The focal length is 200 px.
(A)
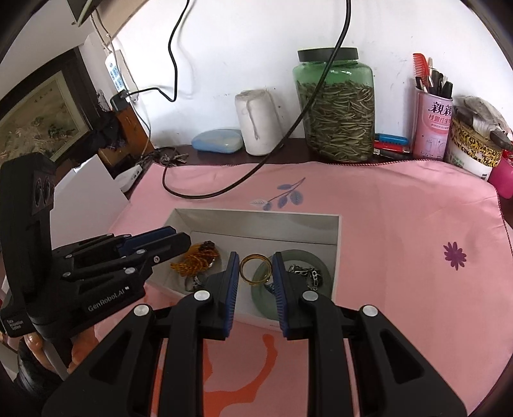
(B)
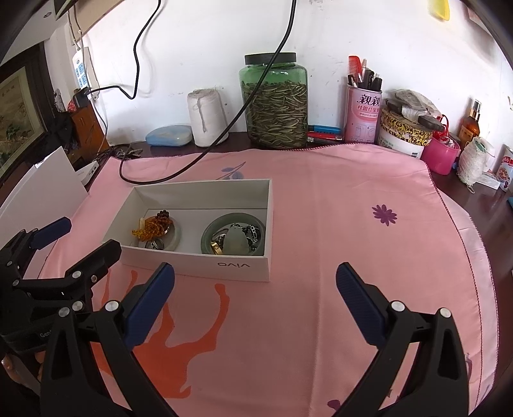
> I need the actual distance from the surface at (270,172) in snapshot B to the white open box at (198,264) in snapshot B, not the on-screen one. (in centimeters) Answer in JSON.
{"result_cm": 17.9}
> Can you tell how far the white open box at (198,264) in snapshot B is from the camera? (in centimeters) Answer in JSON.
{"result_cm": 16.2}
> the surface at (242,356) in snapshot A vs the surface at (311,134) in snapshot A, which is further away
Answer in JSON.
{"result": "surface at (311,134) in snapshot A"}
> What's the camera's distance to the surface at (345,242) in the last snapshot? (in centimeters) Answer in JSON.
{"result_cm": 19.2}
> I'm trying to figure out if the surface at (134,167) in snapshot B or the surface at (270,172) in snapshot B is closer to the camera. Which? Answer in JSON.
{"result": "surface at (270,172) in snapshot B"}
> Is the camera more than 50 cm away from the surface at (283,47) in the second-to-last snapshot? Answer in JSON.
{"result": false}
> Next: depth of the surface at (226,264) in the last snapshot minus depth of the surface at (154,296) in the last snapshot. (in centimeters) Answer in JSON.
{"result_cm": 7.5}
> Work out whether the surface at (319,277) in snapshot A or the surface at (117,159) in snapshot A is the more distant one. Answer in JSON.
{"result": "surface at (117,159) in snapshot A"}
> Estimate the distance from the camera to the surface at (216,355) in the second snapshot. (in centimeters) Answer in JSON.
{"result_cm": 12.8}
